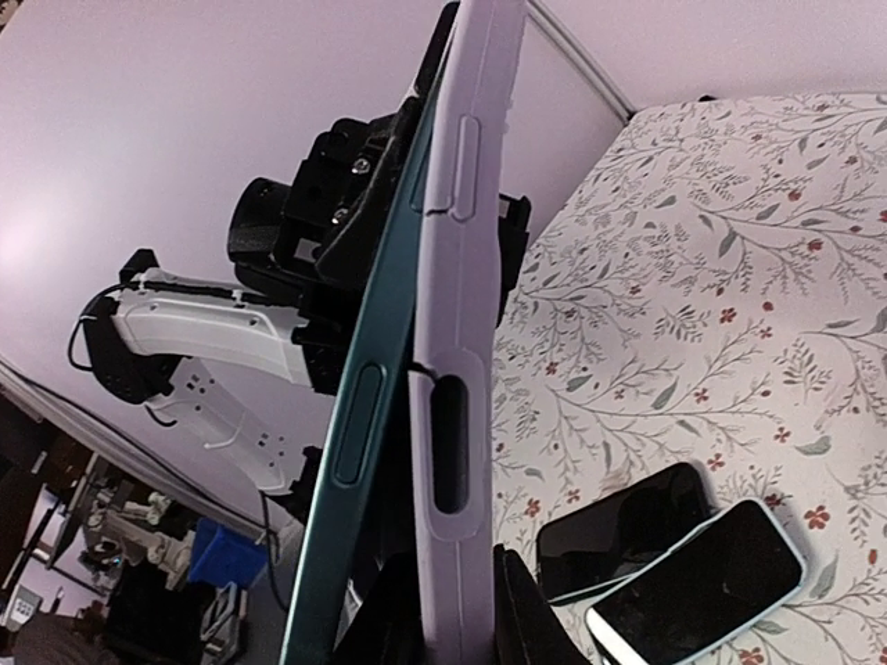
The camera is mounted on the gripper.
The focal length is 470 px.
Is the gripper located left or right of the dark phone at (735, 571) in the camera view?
left
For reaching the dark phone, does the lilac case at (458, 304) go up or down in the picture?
down
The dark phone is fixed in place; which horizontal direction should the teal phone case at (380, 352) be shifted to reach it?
right
